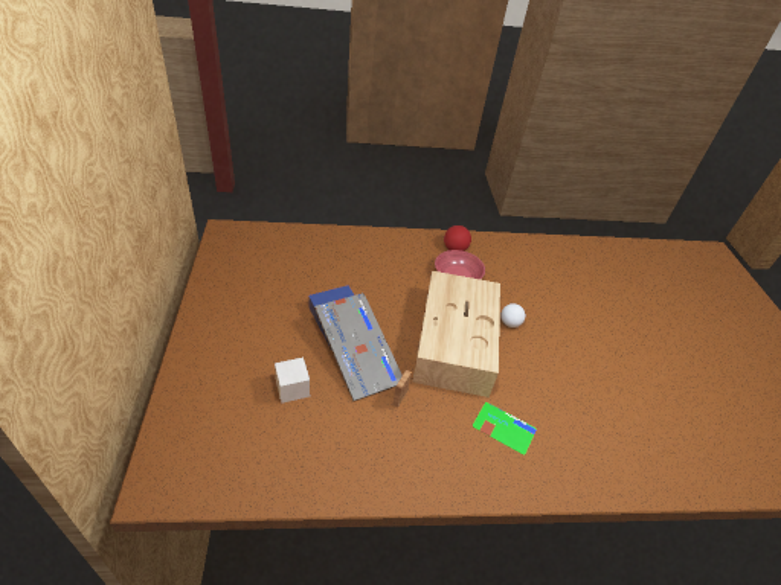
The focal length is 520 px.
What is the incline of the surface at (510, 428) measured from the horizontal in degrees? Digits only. 0
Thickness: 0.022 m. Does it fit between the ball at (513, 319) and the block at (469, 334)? no
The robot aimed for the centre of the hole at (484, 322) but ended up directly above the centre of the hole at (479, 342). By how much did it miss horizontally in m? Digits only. 0.049
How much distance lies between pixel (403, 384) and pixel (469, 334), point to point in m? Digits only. 0.145
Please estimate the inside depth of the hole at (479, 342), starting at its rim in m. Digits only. 0.006
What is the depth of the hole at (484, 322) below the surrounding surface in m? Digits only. 0.010
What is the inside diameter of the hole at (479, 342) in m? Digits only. 0.030
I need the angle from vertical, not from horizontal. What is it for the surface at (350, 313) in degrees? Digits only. 75
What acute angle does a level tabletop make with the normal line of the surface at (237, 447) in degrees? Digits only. 90
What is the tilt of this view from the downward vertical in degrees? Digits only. 47
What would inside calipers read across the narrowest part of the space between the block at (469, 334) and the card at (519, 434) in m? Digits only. 0.011
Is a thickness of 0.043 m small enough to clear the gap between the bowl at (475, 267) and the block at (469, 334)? no
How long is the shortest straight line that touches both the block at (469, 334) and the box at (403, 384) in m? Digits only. 0.021
